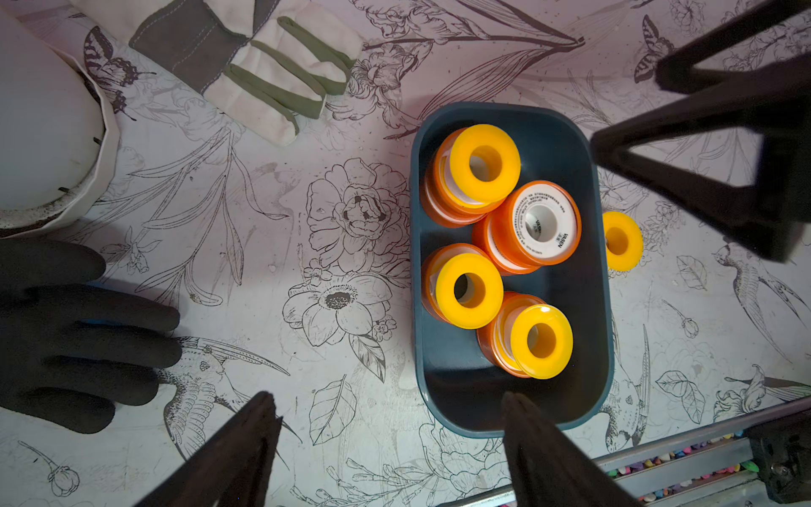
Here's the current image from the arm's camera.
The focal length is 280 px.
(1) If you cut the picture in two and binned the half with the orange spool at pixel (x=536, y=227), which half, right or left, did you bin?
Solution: right
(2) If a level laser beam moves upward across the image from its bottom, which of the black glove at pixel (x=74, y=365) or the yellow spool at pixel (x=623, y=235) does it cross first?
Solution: the black glove
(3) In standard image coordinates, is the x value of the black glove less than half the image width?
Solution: yes
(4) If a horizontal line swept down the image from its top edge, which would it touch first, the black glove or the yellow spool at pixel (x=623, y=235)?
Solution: the yellow spool
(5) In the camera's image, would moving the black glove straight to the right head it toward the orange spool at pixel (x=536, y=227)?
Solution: yes
